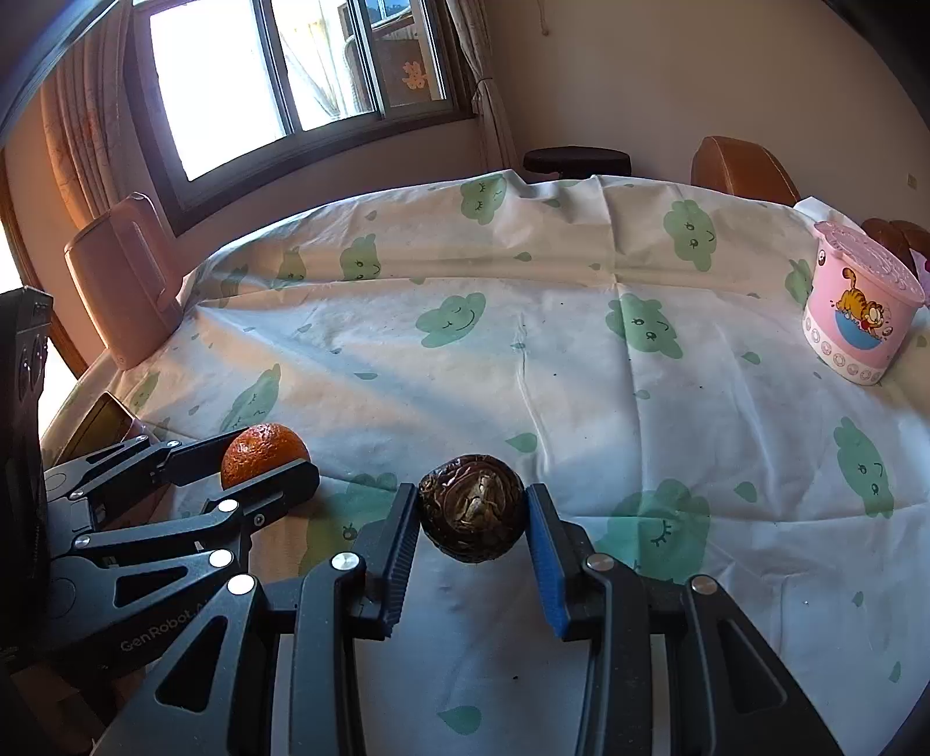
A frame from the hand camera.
In this photo, of the cloth at pixel (605, 334) and the tangerine at pixel (263, 447), the one closer to the camera is the tangerine.
From the image, the width of the dark brown wrinkled fruit at pixel (472, 507) is estimated at 3.4 centimetres.
From the lens, the dark brown wrinkled fruit at pixel (472, 507) is about 10.5 centimetres away.
